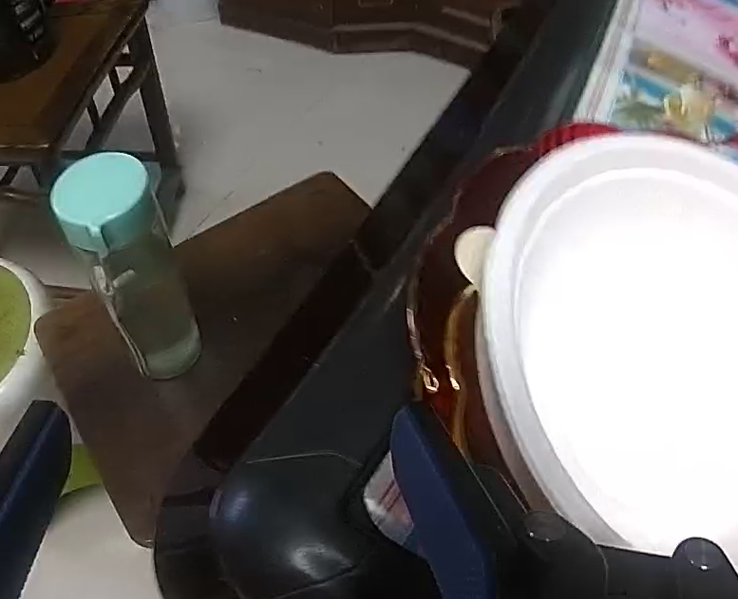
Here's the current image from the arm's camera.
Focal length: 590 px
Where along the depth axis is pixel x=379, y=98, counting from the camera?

147.0 cm.

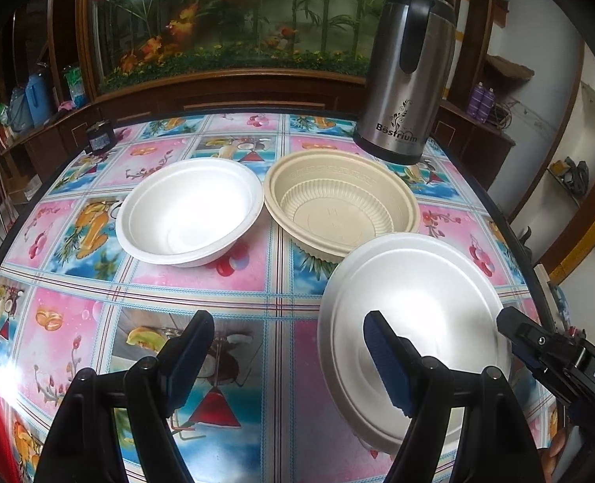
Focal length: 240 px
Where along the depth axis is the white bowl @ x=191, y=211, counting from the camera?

23.0 cm.

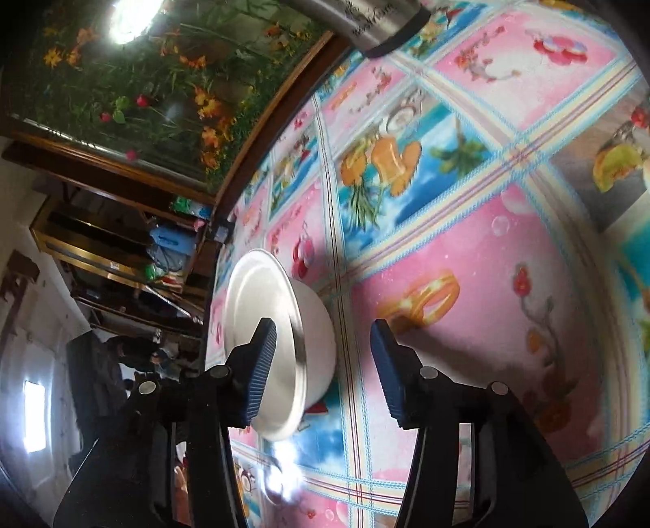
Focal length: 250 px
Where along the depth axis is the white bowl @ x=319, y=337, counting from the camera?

14.0 cm.

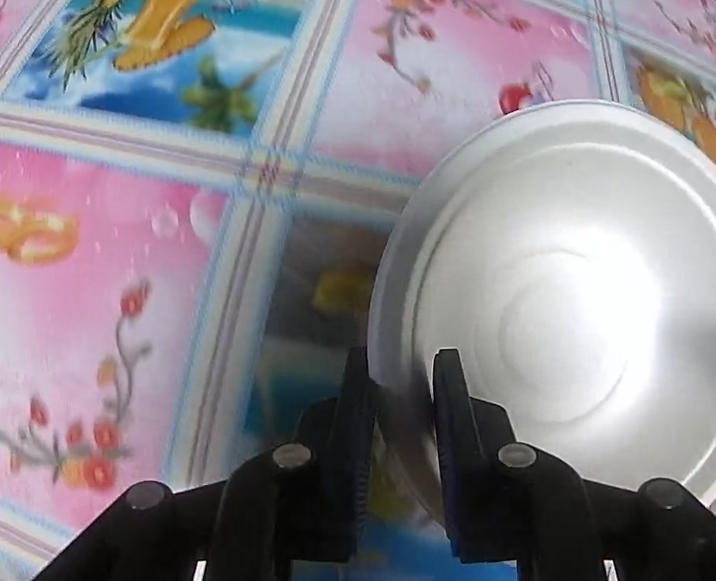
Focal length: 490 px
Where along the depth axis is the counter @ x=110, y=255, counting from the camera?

15.2 cm.

